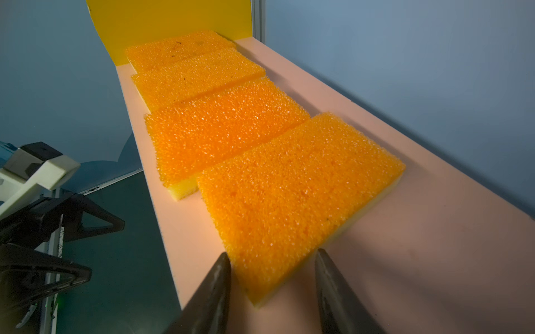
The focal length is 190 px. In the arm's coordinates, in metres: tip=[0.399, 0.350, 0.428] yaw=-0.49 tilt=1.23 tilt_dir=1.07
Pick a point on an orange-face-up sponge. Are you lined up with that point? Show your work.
Orange-face-up sponge: at (283, 195)
Spot straight below the gripper: (267, 260)
Error right in the image ≈ 0.009 m
Error up in the image ≈ 0.026 m
Image right, in the arm's axes = (cos(yaw), sin(yaw)) = (cos(-0.49), sin(-0.49)) = (0.882, -0.471)
Image up, in the arm's axes = (-sin(yaw), cos(yaw)) = (0.471, 0.882)
Move = error right × image right + error up × image up = 0.009 × (0.882, -0.471) + 0.026 × (0.471, 0.882) = (0.020, 0.019) m
New position = tip + move = (0.399, 0.350) + (0.020, 0.019) = (0.419, 0.369) m
Length of the move = √(0.020² + 0.019²) = 0.028 m
Lined up (within 0.02 m)? 0.028 ≥ 0.02, so no
